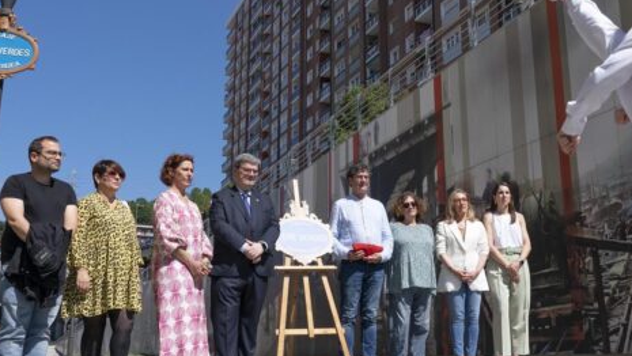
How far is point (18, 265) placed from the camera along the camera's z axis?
491 centimetres

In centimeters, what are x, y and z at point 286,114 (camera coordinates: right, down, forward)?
(-262, -559, 6335)

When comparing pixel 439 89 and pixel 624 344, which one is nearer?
pixel 624 344

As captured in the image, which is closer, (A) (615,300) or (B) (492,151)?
(A) (615,300)

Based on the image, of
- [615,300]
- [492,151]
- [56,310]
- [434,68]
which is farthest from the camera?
[434,68]

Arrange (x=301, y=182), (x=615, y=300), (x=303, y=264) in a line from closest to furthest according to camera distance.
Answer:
(x=303, y=264), (x=615, y=300), (x=301, y=182)

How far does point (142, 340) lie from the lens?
35.4 m

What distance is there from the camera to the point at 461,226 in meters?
7.20

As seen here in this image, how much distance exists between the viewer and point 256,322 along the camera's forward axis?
5914 mm

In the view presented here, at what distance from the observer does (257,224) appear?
6.16m

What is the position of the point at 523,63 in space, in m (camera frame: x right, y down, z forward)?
(2.96, -1.64, 10.10)

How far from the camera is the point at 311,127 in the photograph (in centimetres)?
5689

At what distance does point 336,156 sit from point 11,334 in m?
13.3

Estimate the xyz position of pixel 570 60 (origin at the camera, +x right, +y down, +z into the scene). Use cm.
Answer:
(328, -152, 912)

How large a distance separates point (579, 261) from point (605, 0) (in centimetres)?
322

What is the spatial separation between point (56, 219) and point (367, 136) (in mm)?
11362

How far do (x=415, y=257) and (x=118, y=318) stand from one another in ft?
9.55

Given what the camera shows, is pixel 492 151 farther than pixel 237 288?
Yes

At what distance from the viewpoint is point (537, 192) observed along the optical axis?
9674 mm

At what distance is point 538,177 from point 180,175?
559 centimetres

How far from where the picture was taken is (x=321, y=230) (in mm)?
6809

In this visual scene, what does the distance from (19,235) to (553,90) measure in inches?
275

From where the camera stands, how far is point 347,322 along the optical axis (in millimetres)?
6682
